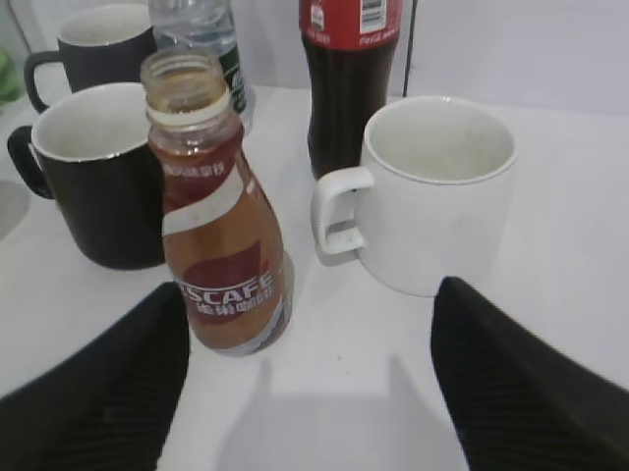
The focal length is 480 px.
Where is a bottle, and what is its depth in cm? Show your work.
Location: (223, 249)
Endpoints: (164, 210), (262, 190)
Apparent size = √((262 - 164)² + (210 - 190)²) = 100 px
Real size ≈ 4.2 cm
Depth = focal length × real size / apparent size = 480 × 4.2 / 100 = 20.2 cm
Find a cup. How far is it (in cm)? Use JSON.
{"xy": [411, 225], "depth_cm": 24.9}
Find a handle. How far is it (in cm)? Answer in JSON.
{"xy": [339, 182], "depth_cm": 24.9}
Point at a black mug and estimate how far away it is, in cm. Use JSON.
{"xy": [105, 41], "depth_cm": 39.2}
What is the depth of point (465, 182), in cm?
23.0
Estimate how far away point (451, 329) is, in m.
0.108
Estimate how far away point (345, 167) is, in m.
0.334
